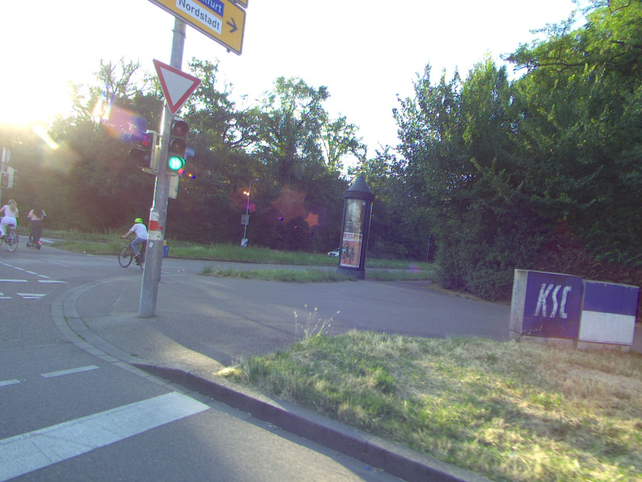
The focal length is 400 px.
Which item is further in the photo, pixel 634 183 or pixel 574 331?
pixel 634 183

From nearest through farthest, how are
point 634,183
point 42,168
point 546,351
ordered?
1. point 546,351
2. point 634,183
3. point 42,168

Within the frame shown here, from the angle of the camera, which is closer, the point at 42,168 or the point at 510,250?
the point at 510,250

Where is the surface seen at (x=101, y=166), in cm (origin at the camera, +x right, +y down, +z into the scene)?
(-1844, -600, 3465)

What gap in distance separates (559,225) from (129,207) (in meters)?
36.4

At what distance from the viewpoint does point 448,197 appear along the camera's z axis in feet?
53.2

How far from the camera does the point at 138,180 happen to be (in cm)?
3419

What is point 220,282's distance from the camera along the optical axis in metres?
12.8

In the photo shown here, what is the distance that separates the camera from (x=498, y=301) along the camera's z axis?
14383 mm

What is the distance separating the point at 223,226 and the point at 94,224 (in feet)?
39.5

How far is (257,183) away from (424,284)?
31.3 m

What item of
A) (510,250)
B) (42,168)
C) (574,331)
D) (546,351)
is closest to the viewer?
(546,351)

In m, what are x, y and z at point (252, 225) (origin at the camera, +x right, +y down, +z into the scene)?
(-8.30, -1.80, 48.87)

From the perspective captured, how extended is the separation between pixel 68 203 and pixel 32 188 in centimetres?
571

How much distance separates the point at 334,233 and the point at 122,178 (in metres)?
33.9

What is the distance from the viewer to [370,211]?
2079 cm

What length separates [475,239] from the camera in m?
15.3

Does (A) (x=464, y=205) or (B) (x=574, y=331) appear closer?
(B) (x=574, y=331)

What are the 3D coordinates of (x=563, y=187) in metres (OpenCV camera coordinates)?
(8.71, -1.84, 13.76)

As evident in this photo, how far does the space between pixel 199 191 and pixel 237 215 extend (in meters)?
8.55

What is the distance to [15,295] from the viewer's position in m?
7.40

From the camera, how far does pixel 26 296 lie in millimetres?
7522

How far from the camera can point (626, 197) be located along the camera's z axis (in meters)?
11.9
